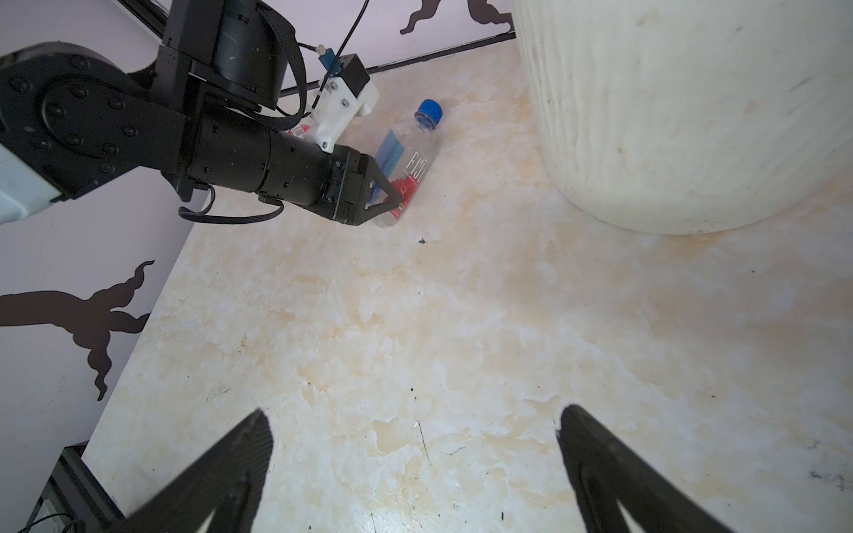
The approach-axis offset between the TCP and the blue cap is 35.9 cm.
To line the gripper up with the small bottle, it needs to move 1.8 cm to the left.
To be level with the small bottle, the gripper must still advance 33.1 cm.
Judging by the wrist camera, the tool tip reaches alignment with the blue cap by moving up.
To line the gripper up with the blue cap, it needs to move 1.2 cm to the right.
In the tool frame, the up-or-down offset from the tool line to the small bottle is 2.4 cm up.
